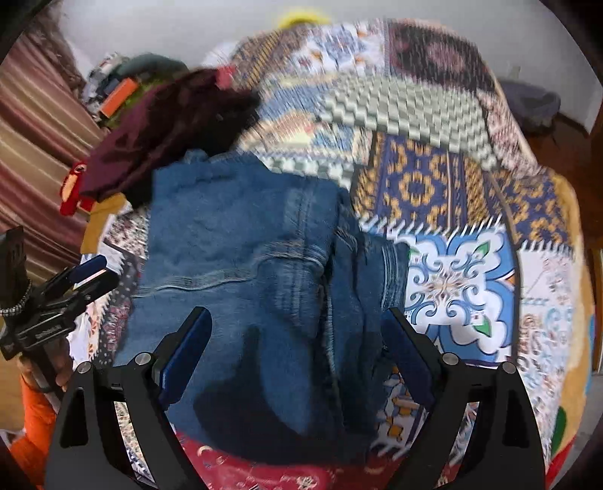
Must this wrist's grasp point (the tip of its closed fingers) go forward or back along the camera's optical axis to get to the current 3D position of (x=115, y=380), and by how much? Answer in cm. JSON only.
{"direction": "back", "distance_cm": 7.6}

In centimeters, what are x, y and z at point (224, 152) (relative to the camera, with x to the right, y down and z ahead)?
(-10.7, -14.8, 32.6)

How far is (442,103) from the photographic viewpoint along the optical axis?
276 mm

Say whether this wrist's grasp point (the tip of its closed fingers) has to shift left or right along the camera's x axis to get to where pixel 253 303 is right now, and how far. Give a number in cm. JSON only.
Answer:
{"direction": "left", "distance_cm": 2.9}

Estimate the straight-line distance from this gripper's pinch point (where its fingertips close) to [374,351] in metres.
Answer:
0.06

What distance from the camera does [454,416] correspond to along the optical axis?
0.134ft

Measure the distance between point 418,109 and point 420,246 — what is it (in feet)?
0.74

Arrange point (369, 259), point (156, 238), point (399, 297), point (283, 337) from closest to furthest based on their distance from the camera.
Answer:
1. point (283, 337)
2. point (399, 297)
3. point (369, 259)
4. point (156, 238)

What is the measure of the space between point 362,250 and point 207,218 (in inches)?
5.46

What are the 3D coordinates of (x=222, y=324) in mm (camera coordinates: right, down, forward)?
(-51, 53, 153)

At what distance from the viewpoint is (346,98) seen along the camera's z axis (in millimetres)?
276

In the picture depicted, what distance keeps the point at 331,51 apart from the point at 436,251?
460mm

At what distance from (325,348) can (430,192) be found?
0.21 metres

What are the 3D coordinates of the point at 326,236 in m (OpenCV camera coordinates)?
(0.022, -0.009, 0.157)

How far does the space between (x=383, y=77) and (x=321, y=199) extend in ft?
1.15

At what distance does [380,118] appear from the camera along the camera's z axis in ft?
0.85

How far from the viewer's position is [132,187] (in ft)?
0.93

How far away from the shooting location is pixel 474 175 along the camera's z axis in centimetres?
21.5

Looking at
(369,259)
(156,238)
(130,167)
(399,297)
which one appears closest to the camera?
(399,297)

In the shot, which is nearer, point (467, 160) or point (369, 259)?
point (369, 259)

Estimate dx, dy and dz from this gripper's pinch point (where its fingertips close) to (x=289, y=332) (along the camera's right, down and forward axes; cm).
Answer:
(-0.4, 1.0, -0.3)

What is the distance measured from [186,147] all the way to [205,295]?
212mm

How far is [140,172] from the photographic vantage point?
258 millimetres

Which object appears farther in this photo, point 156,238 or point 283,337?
point 156,238

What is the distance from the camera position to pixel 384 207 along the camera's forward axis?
0.783ft

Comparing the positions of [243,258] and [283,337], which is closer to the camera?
[283,337]

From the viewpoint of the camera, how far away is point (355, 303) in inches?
5.82
